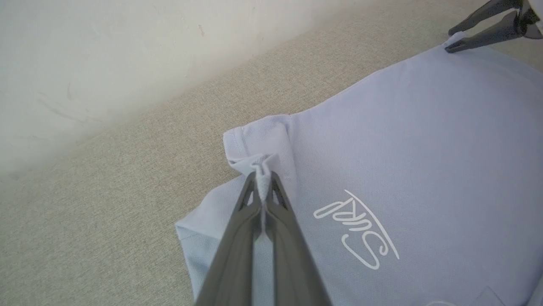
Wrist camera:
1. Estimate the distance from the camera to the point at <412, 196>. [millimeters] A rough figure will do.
Approximately 175 mm
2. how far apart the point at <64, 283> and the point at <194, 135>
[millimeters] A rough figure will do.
Approximately 172 mm
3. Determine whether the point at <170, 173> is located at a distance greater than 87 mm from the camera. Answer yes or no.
Yes
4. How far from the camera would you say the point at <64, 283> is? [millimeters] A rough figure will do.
Approximately 170 mm
